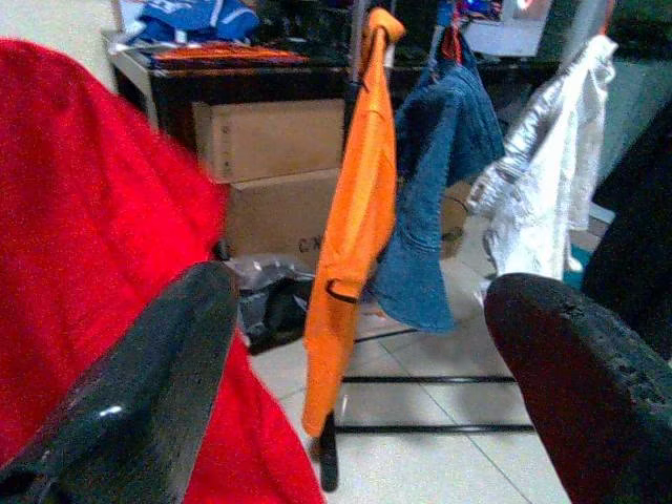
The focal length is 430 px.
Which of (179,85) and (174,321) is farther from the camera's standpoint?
(179,85)

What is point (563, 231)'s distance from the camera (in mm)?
555

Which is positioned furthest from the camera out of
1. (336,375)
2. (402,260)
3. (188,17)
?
(188,17)

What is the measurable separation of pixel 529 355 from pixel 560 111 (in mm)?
533

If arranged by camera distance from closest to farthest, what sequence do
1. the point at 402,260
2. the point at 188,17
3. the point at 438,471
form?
1. the point at 402,260
2. the point at 438,471
3. the point at 188,17

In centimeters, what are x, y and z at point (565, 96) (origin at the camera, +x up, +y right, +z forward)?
(18.5, 28.7, 52.2)

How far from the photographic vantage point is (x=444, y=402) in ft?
3.198

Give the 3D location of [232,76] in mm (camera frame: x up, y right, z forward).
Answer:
(364, -218, 910)

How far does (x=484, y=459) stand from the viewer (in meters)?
0.867

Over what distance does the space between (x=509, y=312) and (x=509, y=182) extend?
54.9 cm

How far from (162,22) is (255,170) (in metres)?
0.439

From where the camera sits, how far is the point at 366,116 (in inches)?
18.18

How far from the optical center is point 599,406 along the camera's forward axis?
0.215ft

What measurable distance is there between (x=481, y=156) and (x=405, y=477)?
2.117ft

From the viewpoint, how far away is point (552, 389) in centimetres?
7.8

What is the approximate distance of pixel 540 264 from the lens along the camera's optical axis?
0.556 metres

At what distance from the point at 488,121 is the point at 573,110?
0.107 metres

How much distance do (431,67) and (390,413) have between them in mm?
722

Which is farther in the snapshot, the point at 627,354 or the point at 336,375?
the point at 336,375

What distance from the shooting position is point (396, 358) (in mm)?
1077

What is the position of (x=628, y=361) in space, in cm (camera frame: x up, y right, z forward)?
(-1.7, 4.4, 6.2)

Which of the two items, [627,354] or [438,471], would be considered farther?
[438,471]

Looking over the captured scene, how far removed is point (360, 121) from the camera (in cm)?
47.7
